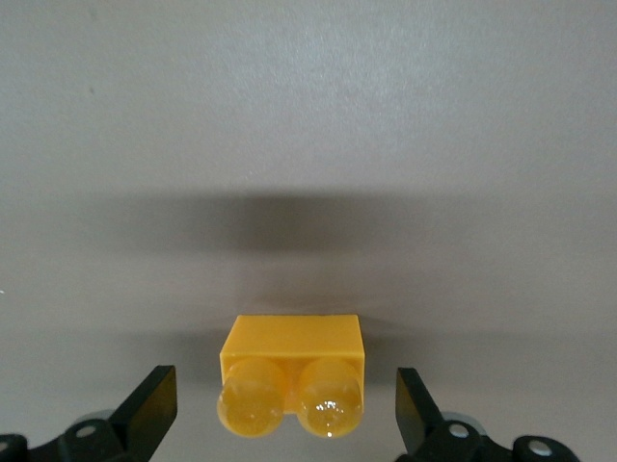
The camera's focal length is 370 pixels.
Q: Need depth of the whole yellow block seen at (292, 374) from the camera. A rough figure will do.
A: Around 0.16 metres.
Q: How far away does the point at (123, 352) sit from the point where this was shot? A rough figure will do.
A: Around 0.20 metres.
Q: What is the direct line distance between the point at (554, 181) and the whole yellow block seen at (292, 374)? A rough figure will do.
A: Around 0.15 metres.
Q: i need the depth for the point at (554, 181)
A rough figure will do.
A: Around 0.17 metres.
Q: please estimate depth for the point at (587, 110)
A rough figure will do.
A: Around 0.16 metres.
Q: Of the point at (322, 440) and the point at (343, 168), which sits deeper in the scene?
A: The point at (322, 440).
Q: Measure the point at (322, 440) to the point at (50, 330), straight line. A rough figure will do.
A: Around 0.16 metres.
